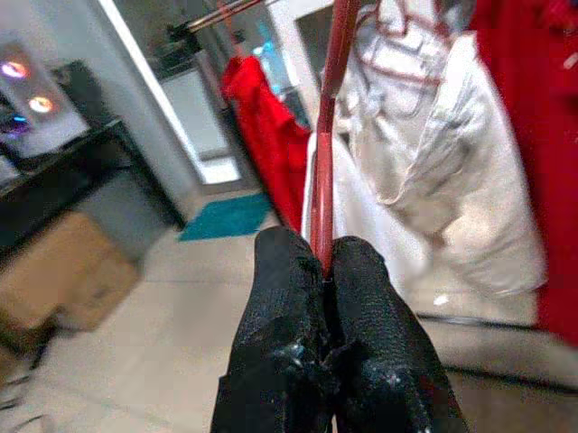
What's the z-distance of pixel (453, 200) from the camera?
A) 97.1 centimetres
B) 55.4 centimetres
B
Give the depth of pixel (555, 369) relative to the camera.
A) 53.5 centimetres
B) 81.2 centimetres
B
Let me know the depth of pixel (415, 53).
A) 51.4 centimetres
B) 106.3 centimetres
A
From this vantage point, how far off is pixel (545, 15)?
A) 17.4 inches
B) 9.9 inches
A
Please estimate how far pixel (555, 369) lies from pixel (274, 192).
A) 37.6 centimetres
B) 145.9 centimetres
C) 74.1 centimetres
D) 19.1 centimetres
C
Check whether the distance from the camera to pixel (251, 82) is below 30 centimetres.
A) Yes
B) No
B
